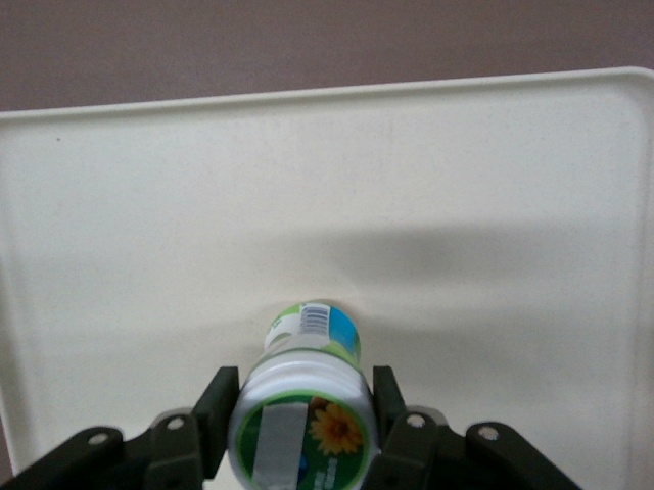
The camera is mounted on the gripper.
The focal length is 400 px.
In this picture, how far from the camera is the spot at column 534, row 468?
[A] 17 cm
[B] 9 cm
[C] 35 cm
B
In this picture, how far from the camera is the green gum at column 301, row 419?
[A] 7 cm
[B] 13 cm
B
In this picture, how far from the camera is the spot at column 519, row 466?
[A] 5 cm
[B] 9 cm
B
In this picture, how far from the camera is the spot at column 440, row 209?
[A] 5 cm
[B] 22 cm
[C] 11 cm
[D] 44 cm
B
